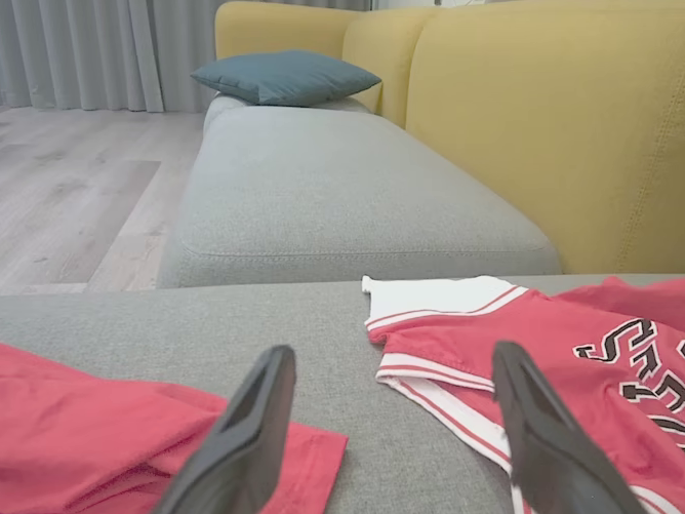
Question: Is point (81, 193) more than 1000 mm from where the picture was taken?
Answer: yes

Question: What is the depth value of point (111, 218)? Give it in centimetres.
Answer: 168.2 cm

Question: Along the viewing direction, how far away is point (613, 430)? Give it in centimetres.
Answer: 26.6 cm

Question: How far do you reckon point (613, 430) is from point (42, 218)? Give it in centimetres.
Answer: 177.1 cm

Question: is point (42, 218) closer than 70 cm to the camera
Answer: no

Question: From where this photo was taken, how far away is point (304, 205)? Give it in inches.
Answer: 28.6 in

